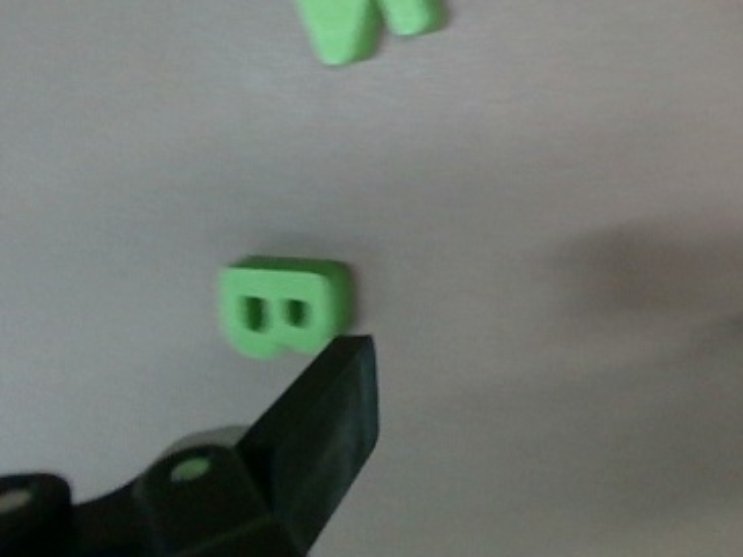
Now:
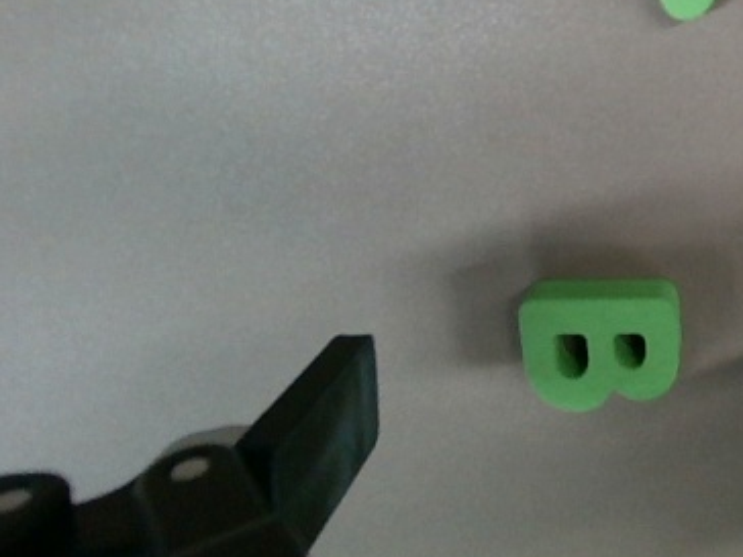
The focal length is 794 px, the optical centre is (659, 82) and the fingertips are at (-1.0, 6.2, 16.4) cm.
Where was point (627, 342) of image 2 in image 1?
[296, 307]
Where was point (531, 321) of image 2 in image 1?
[224, 284]
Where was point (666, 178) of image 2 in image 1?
[325, 182]
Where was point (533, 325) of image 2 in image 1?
[226, 287]
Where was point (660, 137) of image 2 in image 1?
[319, 151]
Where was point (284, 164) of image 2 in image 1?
[50, 158]
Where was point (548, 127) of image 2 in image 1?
[238, 139]
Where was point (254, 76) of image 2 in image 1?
[34, 88]
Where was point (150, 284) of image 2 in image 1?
out of view
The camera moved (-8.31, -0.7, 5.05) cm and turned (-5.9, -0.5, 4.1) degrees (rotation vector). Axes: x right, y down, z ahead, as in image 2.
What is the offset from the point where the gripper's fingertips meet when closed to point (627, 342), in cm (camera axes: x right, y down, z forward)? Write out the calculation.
In image 1: (296, 307)
Lens distortion: small
Without the rotation = (296, 307) rotated by (5.9, 0.5, -4.1) degrees = (327, 244)
Parallax in x = 327 − 627 = -300 px
Pixels from centre = 327 − 659 = -332 px
Depth = (focal length × move right − pixels from centre × move ahead) ÷ parallax = (794 × (-8.31) − (-332) × 5.05) ÷ (-300) = (-6598.14 − (-1676.6)) ÷ (-300) = -4921.54 ÷ (-300) = 16.4 cm
Right of the camera = (x − centre x) × depth ÷ focal length = (627 − 659) × 16.4 ÷ 794 = -0.7 cm
Down from the camera = (y − centre y) × depth ÷ focal length = (342 − 82) × 16.4 ÷ 794 = 5.4 cm
From the fingertips = (right, down, depth) − fingertips = (-0.7, 5.4, 16.4) − (-1.0, 6.2, 16.4) = (0.3, -0.8, 0.0) cm
Between the fingers? yes
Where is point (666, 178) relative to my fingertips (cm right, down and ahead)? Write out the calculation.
In image 1: (325, 182)
Lens distortion: small
Without the rotation = (325, 182) rotated by (5.9, 0.5, -4.1) degrees = (341, 123)
Parallax in x = 341 − 666 = -325 px
Pixels from centre = 341 − 659 = -318 px
Depth = (focal length × move right − pixels from centre × move ahead) ÷ parallax = (794 × (-8.31) − (-318) × 5.05) ÷ (-325) = (-6598.14 − (-1605.9)) ÷ (-325) = -4992.24 ÷ (-325) = 15.4 cm
Right of the camera = (x − centre x) × depth ÷ focal length = (666 − 659) × 15.4 ÷ 794 = 0.1 cm
Down from the camera = (y − centre y) × depth ÷ focal length = (178 − 82) × 15.4 ÷ 794 = 1.9 cm
From the fingertips = (right, down, depth) − fingertips = (0.1, 1.9, 15.4) − (-1.0, 6.2, 16.4) = (1.1, -4.3, -1.0) cm
Between the fingers? no
